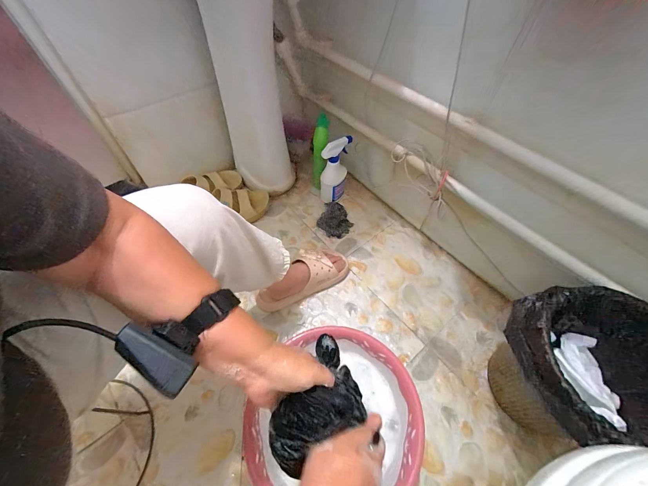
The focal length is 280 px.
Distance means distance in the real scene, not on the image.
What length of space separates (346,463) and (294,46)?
90.5 cm

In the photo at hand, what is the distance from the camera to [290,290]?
0.684 metres

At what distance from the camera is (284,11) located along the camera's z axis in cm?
69.9

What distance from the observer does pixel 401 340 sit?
666mm

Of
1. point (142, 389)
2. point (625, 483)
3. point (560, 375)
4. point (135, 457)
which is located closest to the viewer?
point (625, 483)

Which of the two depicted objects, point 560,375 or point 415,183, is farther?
point 415,183

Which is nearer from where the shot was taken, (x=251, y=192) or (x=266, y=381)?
(x=266, y=381)

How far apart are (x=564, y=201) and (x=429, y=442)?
531 mm

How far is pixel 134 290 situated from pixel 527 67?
70.3cm

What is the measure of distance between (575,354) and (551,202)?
0.291 meters

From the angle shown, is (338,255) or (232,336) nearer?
(232,336)

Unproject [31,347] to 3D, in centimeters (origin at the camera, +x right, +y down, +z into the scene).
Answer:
(-28.2, 10.1, 26.8)

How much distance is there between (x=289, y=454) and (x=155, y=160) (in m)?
0.758

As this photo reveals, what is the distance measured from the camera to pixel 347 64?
683mm

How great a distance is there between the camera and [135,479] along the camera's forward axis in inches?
20.57

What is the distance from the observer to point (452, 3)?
0.545 meters

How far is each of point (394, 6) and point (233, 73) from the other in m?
0.397

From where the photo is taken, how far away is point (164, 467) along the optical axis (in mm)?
531

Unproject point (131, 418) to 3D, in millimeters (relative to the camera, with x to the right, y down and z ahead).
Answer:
(-395, 362, 572)

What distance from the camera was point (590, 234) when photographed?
22.97 inches

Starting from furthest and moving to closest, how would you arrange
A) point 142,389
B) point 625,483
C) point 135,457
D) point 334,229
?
1. point 334,229
2. point 142,389
3. point 135,457
4. point 625,483

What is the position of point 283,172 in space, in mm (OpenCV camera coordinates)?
(-124, -218, 852)

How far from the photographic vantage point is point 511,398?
53.5 cm
